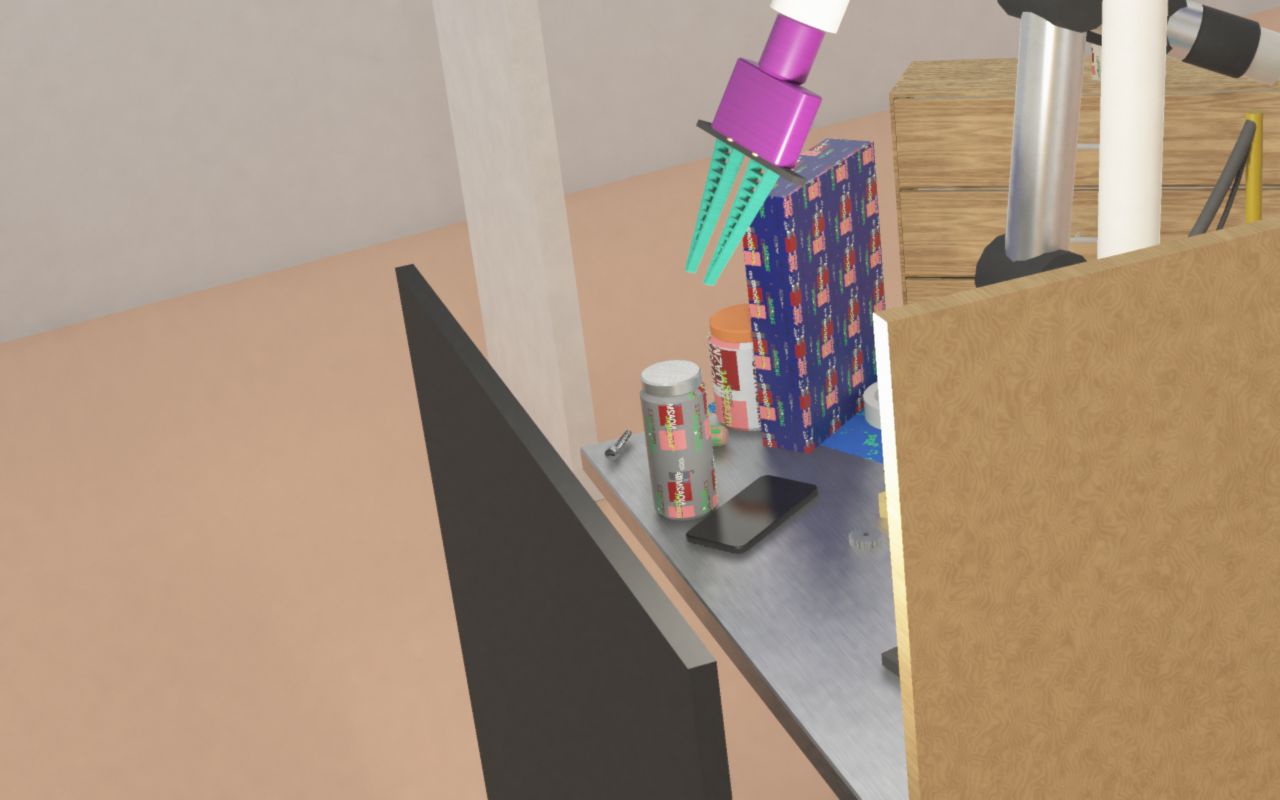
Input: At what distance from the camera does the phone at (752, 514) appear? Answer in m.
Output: 2.03 m
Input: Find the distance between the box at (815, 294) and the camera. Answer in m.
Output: 2.12 m
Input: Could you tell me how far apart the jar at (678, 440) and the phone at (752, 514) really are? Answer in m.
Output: 0.11 m
